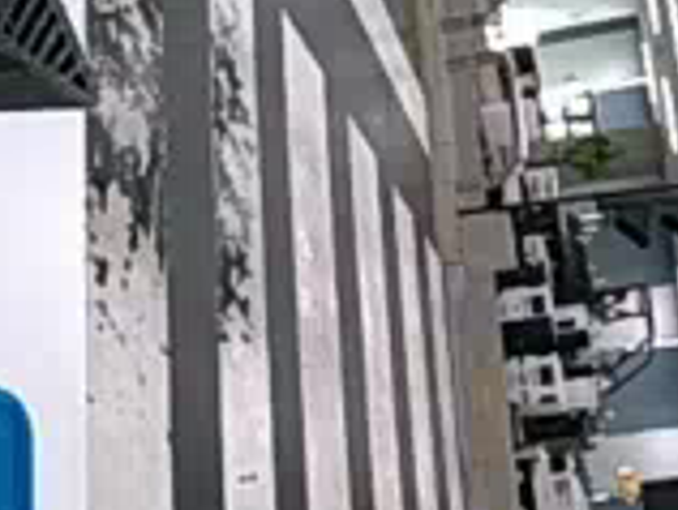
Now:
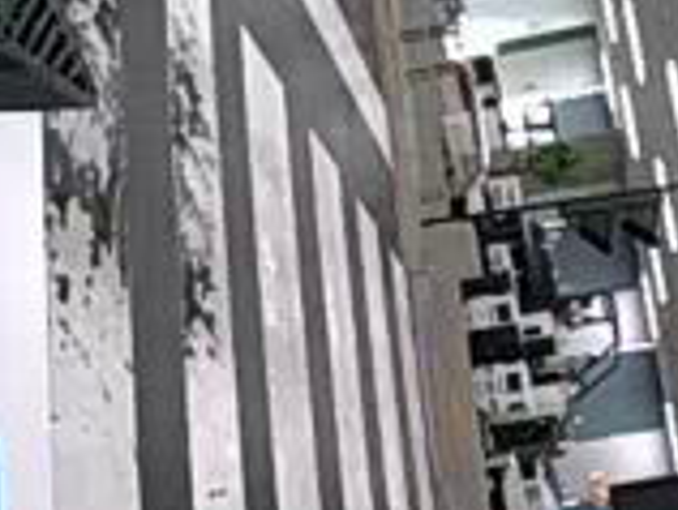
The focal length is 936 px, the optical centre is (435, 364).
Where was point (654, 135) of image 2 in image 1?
out of view
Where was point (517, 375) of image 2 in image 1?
[549, 367]
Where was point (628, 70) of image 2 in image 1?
[670, 62]
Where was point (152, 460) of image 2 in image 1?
[185, 443]
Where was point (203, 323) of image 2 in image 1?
[238, 309]
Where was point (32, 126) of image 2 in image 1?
[72, 111]
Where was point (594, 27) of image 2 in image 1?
[636, 19]
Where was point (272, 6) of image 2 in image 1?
out of view
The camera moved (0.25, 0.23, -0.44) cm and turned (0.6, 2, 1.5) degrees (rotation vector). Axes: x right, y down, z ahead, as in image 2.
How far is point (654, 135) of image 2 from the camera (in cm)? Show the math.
Match in image 1: out of view, so can't triangulate
Estimated depth ≈ 802.4 cm
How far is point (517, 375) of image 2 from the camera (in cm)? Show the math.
Match in image 1: (549, 367)
Lens distortion: small
Without the rotation = (549, 367) rotated by (-0.6, -2, -1.5) degrees = (516, 374)
Shift in x = 516 − 517 = -1 px, too small to triangulate
Estimated depth ≈ 871.2 cm
